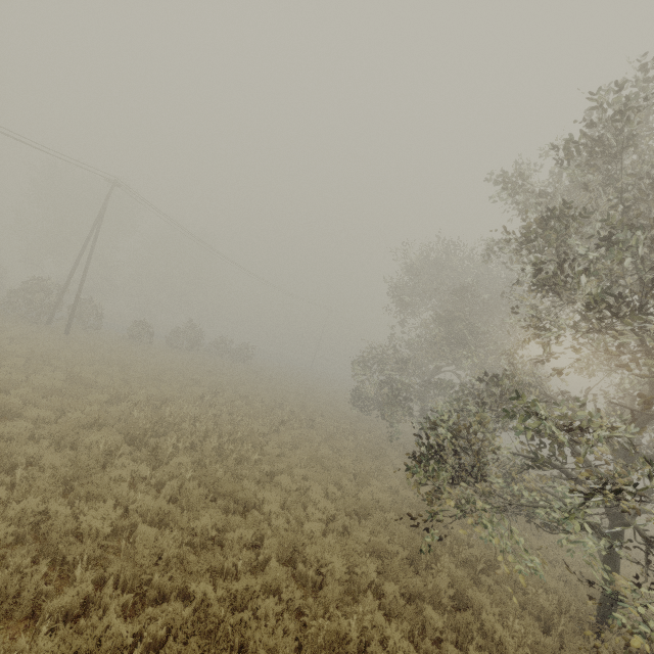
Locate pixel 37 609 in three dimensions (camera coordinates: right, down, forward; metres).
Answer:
(-4.29, 4.18, 4.84)

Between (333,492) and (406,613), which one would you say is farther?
(333,492)

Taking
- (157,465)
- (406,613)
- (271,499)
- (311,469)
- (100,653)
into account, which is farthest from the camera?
(311,469)

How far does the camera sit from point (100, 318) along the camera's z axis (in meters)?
28.3

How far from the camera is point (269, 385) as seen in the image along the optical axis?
29172 millimetres

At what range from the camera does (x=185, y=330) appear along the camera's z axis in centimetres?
3362

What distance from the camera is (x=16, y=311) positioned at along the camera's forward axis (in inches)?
1059

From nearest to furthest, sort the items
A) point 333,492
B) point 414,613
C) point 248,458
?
point 414,613 < point 333,492 < point 248,458

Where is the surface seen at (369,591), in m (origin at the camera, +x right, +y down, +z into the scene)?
(0.90, 5.63, 6.96)

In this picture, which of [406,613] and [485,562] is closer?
[406,613]

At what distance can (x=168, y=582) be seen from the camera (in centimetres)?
562

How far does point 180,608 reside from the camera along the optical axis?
5.14 meters

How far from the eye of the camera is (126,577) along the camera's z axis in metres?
5.27

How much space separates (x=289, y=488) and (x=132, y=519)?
4610 mm

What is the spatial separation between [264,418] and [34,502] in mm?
10743

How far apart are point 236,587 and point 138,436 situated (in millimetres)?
6734

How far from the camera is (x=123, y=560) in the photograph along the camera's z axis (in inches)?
220

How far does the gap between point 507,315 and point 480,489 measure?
1320cm

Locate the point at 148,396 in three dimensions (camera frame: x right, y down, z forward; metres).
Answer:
(-8.35, 3.28, 15.31)

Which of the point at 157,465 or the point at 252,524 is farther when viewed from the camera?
the point at 157,465

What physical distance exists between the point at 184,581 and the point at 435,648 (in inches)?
196
